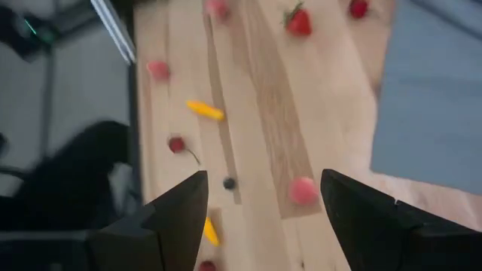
Determine if the end effector, advanced 0.2 m along its pointing direction, would still be short of the pink berry. (Y/N)
=> N
For alignment with the pink berry, would you move the gripper left or right?
=> right
